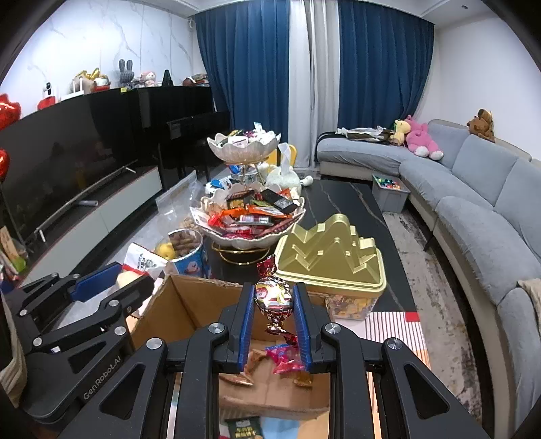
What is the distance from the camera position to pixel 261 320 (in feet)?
0.969

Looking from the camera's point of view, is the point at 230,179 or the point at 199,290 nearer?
the point at 199,290

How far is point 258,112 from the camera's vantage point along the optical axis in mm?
2175

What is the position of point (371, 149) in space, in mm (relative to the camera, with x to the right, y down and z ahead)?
(856, -727, 1576)

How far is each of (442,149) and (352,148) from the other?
102.7 cm

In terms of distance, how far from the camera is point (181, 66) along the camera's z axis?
1.800m

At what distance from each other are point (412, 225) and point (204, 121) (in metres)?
2.073

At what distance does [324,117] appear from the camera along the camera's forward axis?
2148mm

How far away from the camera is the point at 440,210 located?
86.5 cm

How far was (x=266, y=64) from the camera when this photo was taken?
1814 mm

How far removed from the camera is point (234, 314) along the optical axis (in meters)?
0.089

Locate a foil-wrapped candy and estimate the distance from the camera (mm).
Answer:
(275,299), 112 mm

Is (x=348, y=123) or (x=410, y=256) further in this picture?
(x=348, y=123)

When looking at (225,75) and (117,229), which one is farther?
(225,75)

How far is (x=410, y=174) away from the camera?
1.267 m

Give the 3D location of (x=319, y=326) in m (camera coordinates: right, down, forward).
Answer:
(0.019, 0.040, 0.081)

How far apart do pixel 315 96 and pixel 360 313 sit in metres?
2.371

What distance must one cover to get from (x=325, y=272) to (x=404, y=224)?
53.49 inches
